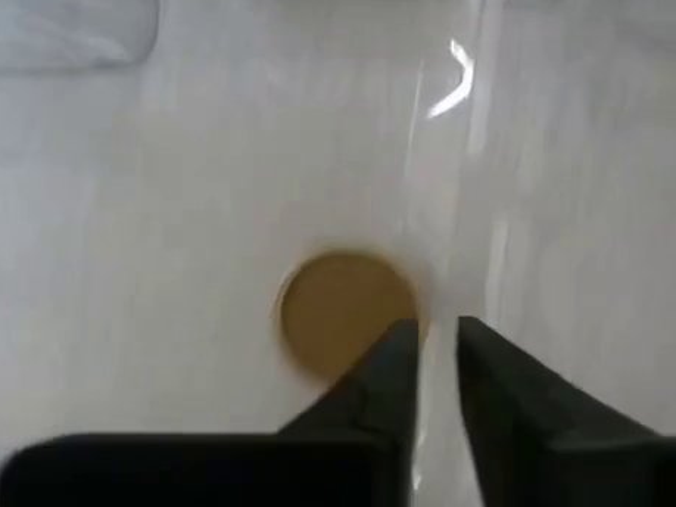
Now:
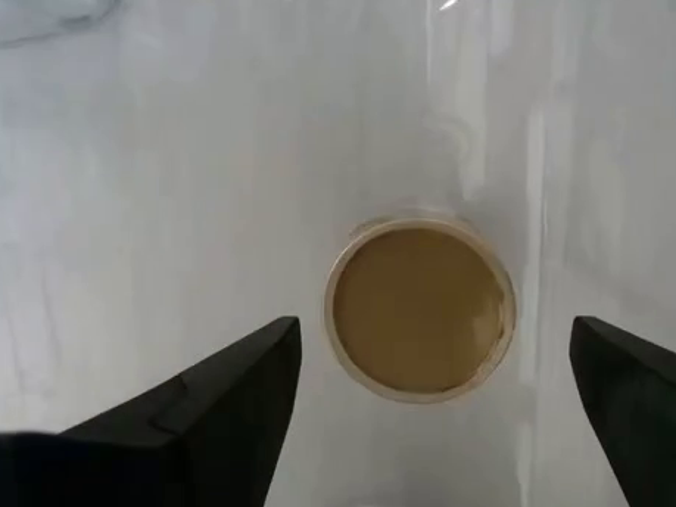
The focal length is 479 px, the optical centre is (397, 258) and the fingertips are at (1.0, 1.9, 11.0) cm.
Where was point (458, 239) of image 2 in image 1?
[397, 274]
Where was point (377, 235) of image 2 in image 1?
[331, 253]
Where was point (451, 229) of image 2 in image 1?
[394, 265]
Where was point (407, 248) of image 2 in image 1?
[353, 266]
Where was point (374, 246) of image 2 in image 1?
[325, 262]
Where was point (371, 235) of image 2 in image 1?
[326, 252]
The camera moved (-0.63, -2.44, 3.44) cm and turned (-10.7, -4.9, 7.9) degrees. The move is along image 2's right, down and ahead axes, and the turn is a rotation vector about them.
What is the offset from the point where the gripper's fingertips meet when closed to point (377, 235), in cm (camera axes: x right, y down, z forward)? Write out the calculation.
Match in image 1: (331, 253)
Lens distortion: small
With the camera's turn undone = (331, 253) rotated by (10.7, 4.9, -7.9) degrees = (365, 169)
Shift in y = 169 − 235 = -66 px
Pixels from centre = 169 − 258 = -89 px
Depth = (focal length × move down − pixels from centre × move ahead) / shift = (479 × (-2.44) − (-89) × 3.44) / (-66) = (-1168.76 − (-306.16)) / (-66) = -862.6 / (-66) = 13.1 cm
Right of the camera = (x − centre x) × depth / focal length = (377 − 397) × 13.1 / 479 = -0.5 cm
Down from the camera = (y − centre y) × depth / focal length = (235 − 258) × 13.1 / 479 = -0.6 cm
From the fingertips = (right, down, depth) − fingertips = (-0.5, -0.6, 13.1) − (1.0, 1.9, 11.0) = (-1.5, -2.5, 2.1) cm
Between the fingers? no
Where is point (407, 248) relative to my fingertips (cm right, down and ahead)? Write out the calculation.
Match in image 1: (353, 266)
Lens distortion: small
With the camera's turn undone = (353, 266) rotated by (10.7, 4.9, -7.9) degrees = (389, 179)
Shift in y = 179 − 248 = -69 px
Pixels from centre = 179 − 258 = -79 px
Depth = (focal length × move down − pixels from centre × move ahead) / shift = (479 × (-2.44) − (-79) × 3.44) / (-69) = (-1168.76 − (-271.76)) / (-69) = -897 / (-69) = 13.0 cm
Right of the camera = (x − centre x) × depth / focal length = (407 − 397) × 13.0 / 479 = 0.3 cm
Down from the camera = (y − centre y) × depth / focal length = (248 − 258) × 13.0 / 479 = -0.3 cm
From the fingertips = (right, down, depth) − fingertips = (0.3, -0.3, 13.0) − (1.0, 1.9, 11.0) = (-0.7, -2.2, 2.0) cm
Between the fingers? no
